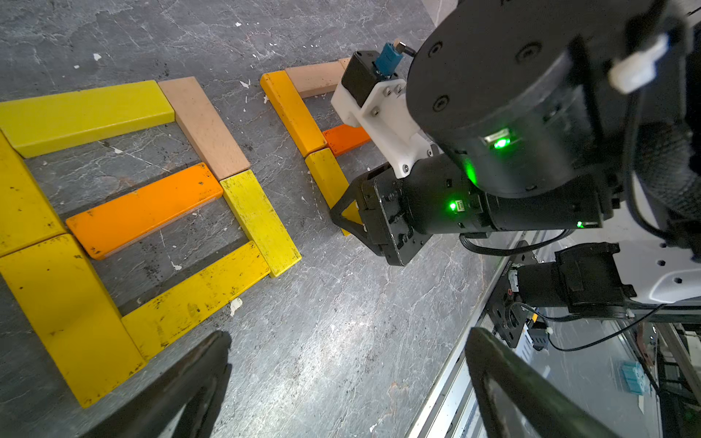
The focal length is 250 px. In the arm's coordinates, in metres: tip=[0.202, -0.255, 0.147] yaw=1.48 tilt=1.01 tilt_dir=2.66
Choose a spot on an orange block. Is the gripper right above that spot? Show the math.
Orange block: pixel (115, 224)
Going straight down, the gripper lands at: (265, 338)
Gap right in the picture ≈ -0.110 m
Gap up in the picture ≈ 0.065 m
Picture right, in the arm's axes = (cos(yaw), sin(yaw)) = (cos(1.48), sin(1.48)) = (0.091, 0.996)
Picture up, in the arm's axes = (-sin(yaw), cos(yaw)) = (-0.996, 0.091)
Move = gap right · picture right + gap up · picture up = -0.110 · (0.091, 0.996) + 0.065 · (-0.996, 0.091) = (-0.075, -0.104) m
Target = tip + move = (0.202, -0.255) + (-0.075, -0.104) = (0.127, -0.359) m
Distance to move = √((-0.075)² + (-0.104)²) = 0.128 m
Lined up (within 0.02 m)? 0.128 ≥ 0.02, so no
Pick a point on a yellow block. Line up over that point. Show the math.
Yellow block: pixel (74, 114)
Going straight down, the gripper lands at: (265, 338)
Gap right in the picture ≈ -0.150 m
Gap up in the picture ≈ 0.130 m
Picture right, in the arm's axes = (cos(yaw), sin(yaw)) = (cos(1.48), sin(1.48)) = (0.091, 0.996)
Picture up, in the arm's axes = (-sin(yaw), cos(yaw)) = (-0.996, 0.091)
Move = gap right · picture right + gap up · picture up = -0.150 · (0.091, 0.996) + 0.130 · (-0.996, 0.091) = (-0.143, -0.138) m
Target = tip + move = (0.202, -0.255) + (-0.143, -0.138) = (0.059, -0.393) m
Distance to move = √((-0.143)² + (-0.138)²) = 0.199 m
Already lined up (within 0.02 m)? 0.199 ≥ 0.02, so no
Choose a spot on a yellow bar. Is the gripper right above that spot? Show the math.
Yellow bar: pixel (157, 324)
Going straight down, the gripper lands at: (265, 338)
Gap right in the picture ≈ -0.073 m
Gap up in the picture ≈ 0.008 m
Picture right, in the arm's axes = (cos(yaw), sin(yaw)) = (cos(1.48), sin(1.48)) = (0.091, 0.996)
Picture up, in the arm's axes = (-sin(yaw), cos(yaw)) = (-0.996, 0.091)
Move = gap right · picture right + gap up · picture up = -0.073 · (0.091, 0.996) + 0.008 · (-0.996, 0.091) = (-0.015, -0.072) m
Target = tip + move = (0.202, -0.255) + (-0.015, -0.072) = (0.187, -0.327) m
Distance to move = √((-0.015)² + (-0.072)²) = 0.074 m
Lined up (within 0.02 m)? 0.074 ≥ 0.02, so no
